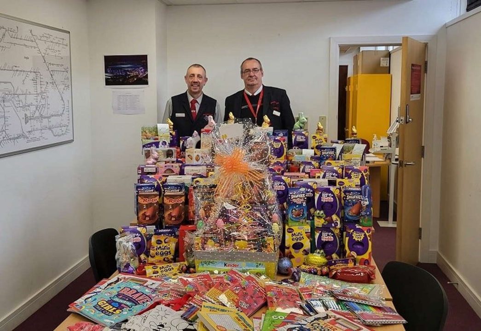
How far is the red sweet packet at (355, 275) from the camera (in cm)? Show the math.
Edge pixels: (329, 273), (375, 274)
True size ≈ 20.7 cm
Size in the image = sqrt((375 - 329)^2 + (274 - 273)^2) = 46 px
Focal length ≈ 460 px
Distance from the camera = focal length * true size / size in the image = 460 * 20.7 / 46 = 207.0 cm
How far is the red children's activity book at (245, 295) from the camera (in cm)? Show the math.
Edge pixels: (223, 304), (255, 277)
True size ≈ 16.9 cm
Size in the image = sqrt((255 - 223)^2 + (304 - 277)^2) = 42 px
Distance from the camera = focal length * true size / size in the image = 460 * 16.9 / 42 = 185.1 cm
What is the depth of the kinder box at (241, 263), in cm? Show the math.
Edge pixels: (194, 260), (277, 266)
True size ≈ 36.7 cm
Size in the image = sqrt((277 - 194)^2 + (266 - 260)^2) = 83 px
Distance from the camera = focal length * true size / size in the image = 460 * 36.7 / 83 = 203.4 cm
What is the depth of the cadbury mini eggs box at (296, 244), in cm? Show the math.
Edge pixels: (296, 225), (296, 266)
True size ≈ 19.7 cm
Size in the image = 266 - 225 = 41 px
Distance from the camera = focal length * true size / size in the image = 460 * 19.7 / 41 = 221.0 cm
